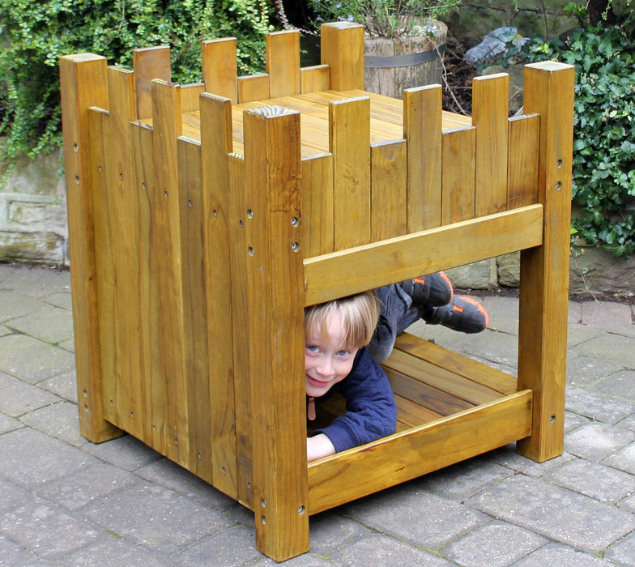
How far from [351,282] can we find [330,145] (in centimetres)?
35

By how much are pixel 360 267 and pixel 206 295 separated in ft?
1.37

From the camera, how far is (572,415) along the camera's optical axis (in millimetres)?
3406

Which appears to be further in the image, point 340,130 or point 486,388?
point 486,388

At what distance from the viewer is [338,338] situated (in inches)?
105

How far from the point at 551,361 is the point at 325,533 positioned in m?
0.86

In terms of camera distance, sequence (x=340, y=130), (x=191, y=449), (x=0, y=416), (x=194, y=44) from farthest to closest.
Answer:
(x=194, y=44)
(x=0, y=416)
(x=191, y=449)
(x=340, y=130)

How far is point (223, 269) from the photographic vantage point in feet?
8.18

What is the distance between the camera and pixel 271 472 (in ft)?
8.15

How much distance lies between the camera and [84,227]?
9.89 feet

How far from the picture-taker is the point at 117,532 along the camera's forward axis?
107 inches

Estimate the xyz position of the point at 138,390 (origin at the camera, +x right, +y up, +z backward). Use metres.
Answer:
(-0.54, -0.33, -3.02)

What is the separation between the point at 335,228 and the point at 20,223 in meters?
3.07

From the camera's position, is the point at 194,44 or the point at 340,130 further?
the point at 194,44

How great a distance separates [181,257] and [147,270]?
0.21 metres

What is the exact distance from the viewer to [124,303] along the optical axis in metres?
2.98

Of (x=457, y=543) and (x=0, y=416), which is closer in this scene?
(x=457, y=543)

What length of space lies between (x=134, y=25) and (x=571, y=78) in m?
2.68

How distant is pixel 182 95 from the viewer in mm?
3023

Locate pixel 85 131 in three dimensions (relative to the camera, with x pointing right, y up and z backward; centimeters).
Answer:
(-69, 45, -293)

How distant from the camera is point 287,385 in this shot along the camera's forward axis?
2.44m

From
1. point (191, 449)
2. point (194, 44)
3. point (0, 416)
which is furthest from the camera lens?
point (194, 44)

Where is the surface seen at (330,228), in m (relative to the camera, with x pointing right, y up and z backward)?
(0.03, 0.13, -2.43)
